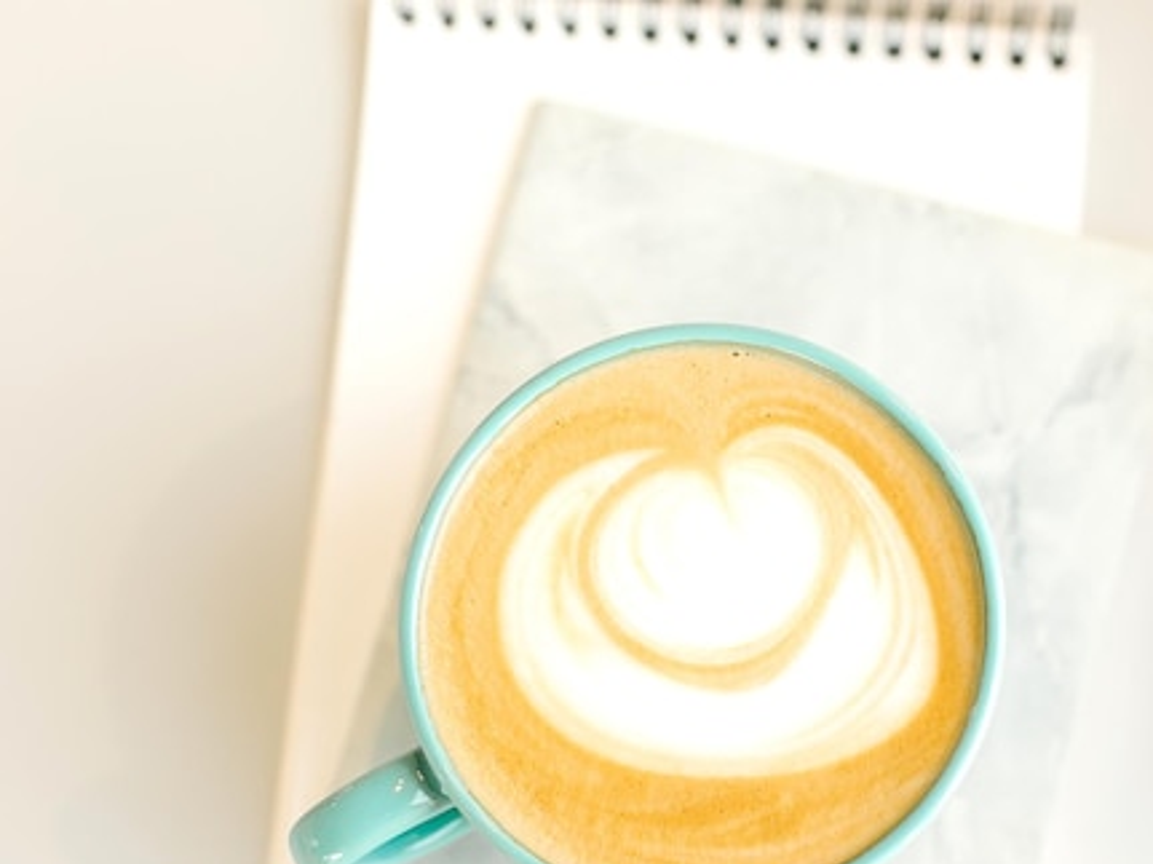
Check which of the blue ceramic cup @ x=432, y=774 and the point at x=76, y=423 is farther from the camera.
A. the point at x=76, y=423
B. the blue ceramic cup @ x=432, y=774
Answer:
A
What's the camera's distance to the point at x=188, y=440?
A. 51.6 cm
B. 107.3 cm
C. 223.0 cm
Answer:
A
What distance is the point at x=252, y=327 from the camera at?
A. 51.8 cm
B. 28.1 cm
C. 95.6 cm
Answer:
A
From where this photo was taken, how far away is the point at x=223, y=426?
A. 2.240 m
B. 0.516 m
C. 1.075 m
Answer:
B
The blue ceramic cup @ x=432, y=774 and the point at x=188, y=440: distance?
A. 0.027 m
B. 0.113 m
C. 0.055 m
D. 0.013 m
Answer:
B
